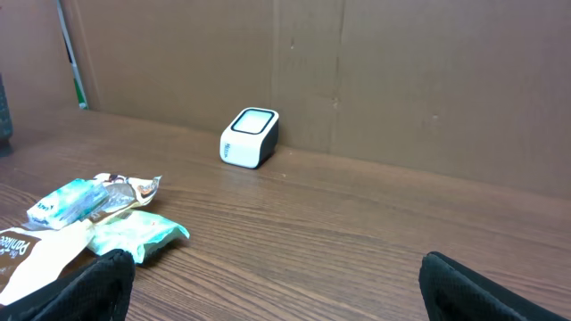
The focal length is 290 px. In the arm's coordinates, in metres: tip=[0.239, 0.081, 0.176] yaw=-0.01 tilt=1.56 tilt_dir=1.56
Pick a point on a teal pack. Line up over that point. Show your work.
Teal pack: at (137, 232)
Where the gripper would land: below the picture
Gap right in the picture ≈ -0.170 m
Gap up in the picture ≈ 0.201 m
Picture right, in the arm's axes = (cos(yaw), sin(yaw)) = (cos(-0.01), sin(-0.01)) = (1.000, -0.010)
Picture up, in the arm's axes = (-sin(yaw), cos(yaw)) = (0.010, 1.000)
Move = gap right × picture right + gap up × picture up = -0.170 × (1.000, -0.010) + 0.201 × (0.010, 1.000) = (-0.168, 0.203) m
Goal = tip + move = (0.239, 0.081) + (-0.168, 0.203) = (0.071, 0.284) m
Distance to move = √((-0.168)² + 0.203²) = 0.264 m
Lined up before moving (within 0.02 m)? 0.264 ≥ 0.02, so no
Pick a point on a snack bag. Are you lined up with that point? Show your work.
Snack bag: at (70, 203)
Where the gripper would land: below the picture
Gap right in the picture ≈ -0.257 m
Gap up in the picture ≈ 0.219 m
Picture right, in the arm's axes = (cos(yaw), sin(yaw)) = (cos(-0.01), sin(-0.01)) = (1.000, -0.010)
Picture up, in the arm's axes = (-sin(yaw), cos(yaw)) = (0.010, 1.000)
Move = gap right × picture right + gap up × picture up = -0.257 × (1.000, -0.010) + 0.219 × (0.010, 1.000) = (-0.255, 0.222) m
Goal = tip + move = (0.239, 0.081) + (-0.255, 0.222) = (-0.016, 0.303) m
Distance to move = √((-0.255)² + 0.222²) = 0.338 m
Lined up (within 0.02 m)? 0.338 ≥ 0.02, so no
